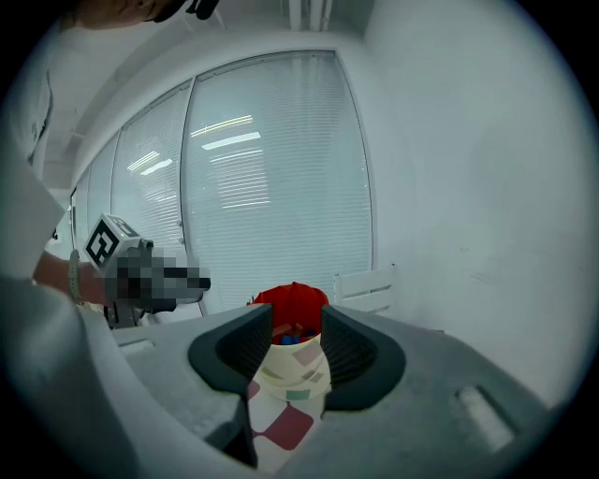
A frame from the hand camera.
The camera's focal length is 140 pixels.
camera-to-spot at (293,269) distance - 0.748 m.
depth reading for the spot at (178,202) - 0.690 m.
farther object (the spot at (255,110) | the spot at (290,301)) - The spot at (255,110).
